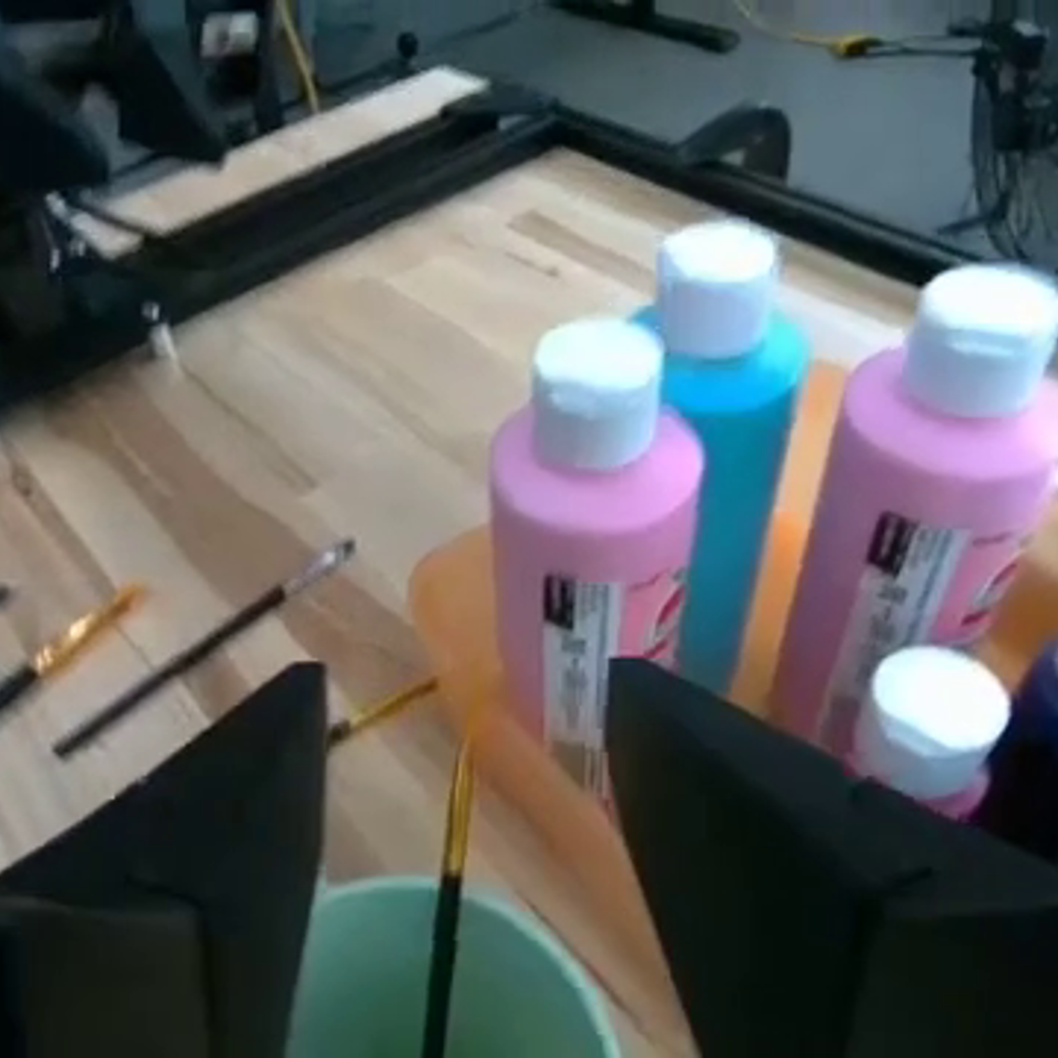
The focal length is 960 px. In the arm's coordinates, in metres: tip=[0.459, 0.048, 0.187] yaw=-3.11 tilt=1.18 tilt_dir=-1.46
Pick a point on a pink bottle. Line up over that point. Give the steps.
Pink bottle: at (598, 459)
Spot straight below the gripper: (555, 998)
Offset right in the picture ≈ 0.025 m
Offset up in the picture ≈ 0.095 m
Picture right, in the arm's axes = (cos(yaw), sin(yaw)) = (cos(-3.11), sin(-3.11)) = (-1.000, -0.032)
Picture up, in the arm's axes = (-sin(yaw), cos(yaw)) = (0.032, -1.000)
Move = offset right × picture right + offset up × picture up = 0.025 × (-1.000, -0.032) + 0.095 × (0.032, -1.000) = (-0.022, -0.096) m
New position = tip + move = (0.459, 0.048) + (-0.022, -0.096) = (0.437, -0.048) m
Distance to move = √((-0.022)² + (-0.096)²) = 0.098 m
Lined up before the move (within 0.02 m)? 0.098 ≥ 0.02, so no
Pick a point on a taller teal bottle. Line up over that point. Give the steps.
Taller teal bottle: at (736, 342)
Spot straight below the gripper: (555, 998)
Offset right in the picture ≈ 0.064 m
Offset up in the picture ≈ 0.133 m
Picture right, in the arm's axes = (cos(yaw), sin(yaw)) = (cos(-3.11), sin(-3.11)) = (-1.000, -0.032)
Picture up, in the arm's axes = (-sin(yaw), cos(yaw)) = (0.032, -1.000)
Move = offset right × picture right + offset up × picture up = 0.064 × (-1.000, -0.032) + 0.133 × (0.032, -1.000) = (-0.060, -0.135) m
New position = tip + move = (0.459, 0.048) + (-0.060, -0.135) = (0.399, -0.087) m
Distance to move = √((-0.060)² + (-0.135)²) = 0.148 m
Lined up before the move (within 0.02 m)? 0.148 ≥ 0.02, so no
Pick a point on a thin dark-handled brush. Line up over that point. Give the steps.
Thin dark-handled brush: at (63, 648)
Spot straight below the gripper: (555, 998)
Offset right in the picture ≈ -0.182 m
Offset up in the picture ≈ 0.180 m
Picture right, in the arm's axes = (cos(yaw), sin(yaw)) = (cos(-3.11), sin(-3.11)) = (-1.000, -0.032)
Picture up, in the arm's axes = (-sin(yaw), cos(yaw)) = (0.032, -1.000)
Move = offset right × picture right + offset up × picture up = -0.182 × (-1.000, -0.032) + 0.180 × (0.032, -1.000) = (0.188, -0.174) m
New position = tip + move = (0.459, 0.048) + (0.188, -0.174) = (0.647, -0.126) m
Distance to move = √(0.188² + (-0.174)²) = 0.256 m
Lined up before the move (within 0.02 m)? 0.256 ≥ 0.02, so no
